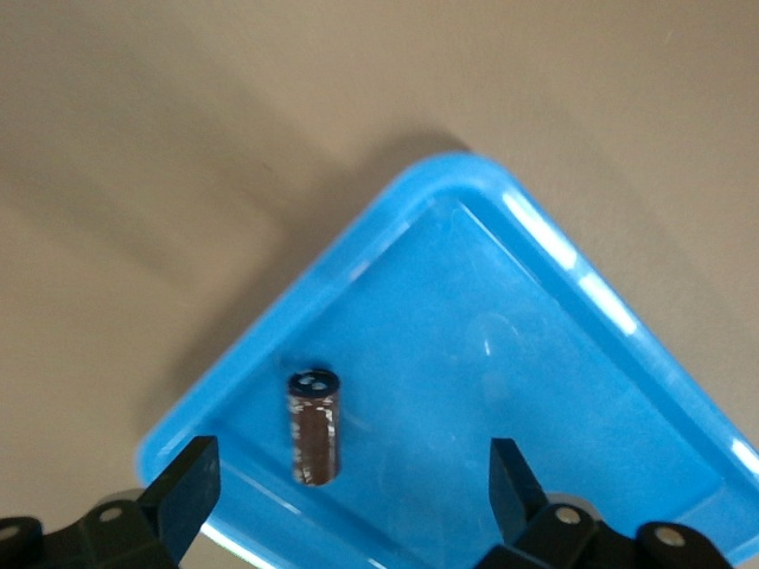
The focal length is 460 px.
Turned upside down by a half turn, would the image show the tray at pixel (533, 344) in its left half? Yes.
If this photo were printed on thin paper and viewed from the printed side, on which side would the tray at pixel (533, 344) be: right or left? Right.
